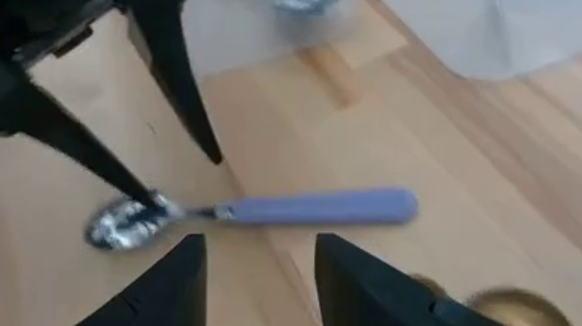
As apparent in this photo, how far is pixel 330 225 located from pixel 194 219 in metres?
0.07

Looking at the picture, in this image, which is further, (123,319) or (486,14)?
(486,14)

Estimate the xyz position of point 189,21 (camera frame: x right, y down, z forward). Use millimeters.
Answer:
(-75, -105, 356)

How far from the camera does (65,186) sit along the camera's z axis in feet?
0.89

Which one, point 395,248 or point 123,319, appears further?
point 395,248

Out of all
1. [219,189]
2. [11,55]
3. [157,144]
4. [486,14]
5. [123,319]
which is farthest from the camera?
[486,14]

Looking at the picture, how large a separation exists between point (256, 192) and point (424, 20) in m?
0.17

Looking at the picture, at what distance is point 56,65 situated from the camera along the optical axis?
34.6 centimetres

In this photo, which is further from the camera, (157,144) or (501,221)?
(157,144)

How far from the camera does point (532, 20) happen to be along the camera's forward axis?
0.32 meters

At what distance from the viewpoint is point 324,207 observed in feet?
0.79

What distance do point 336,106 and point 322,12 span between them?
70 millimetres

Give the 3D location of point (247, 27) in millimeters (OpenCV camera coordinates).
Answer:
(-31, -95, 343)

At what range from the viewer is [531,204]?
9.48 inches

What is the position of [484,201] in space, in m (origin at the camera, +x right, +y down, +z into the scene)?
(0.089, 0.018, 0.244)

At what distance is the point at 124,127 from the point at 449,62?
200 mm

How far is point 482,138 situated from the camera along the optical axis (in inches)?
10.51

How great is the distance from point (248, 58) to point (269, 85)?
0.101ft

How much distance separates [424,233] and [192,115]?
11.9cm

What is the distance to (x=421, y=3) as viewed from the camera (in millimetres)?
342

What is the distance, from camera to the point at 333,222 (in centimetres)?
24.0

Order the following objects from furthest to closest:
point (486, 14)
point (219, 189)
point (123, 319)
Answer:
point (486, 14), point (219, 189), point (123, 319)

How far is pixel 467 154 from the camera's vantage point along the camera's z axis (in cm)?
26.2
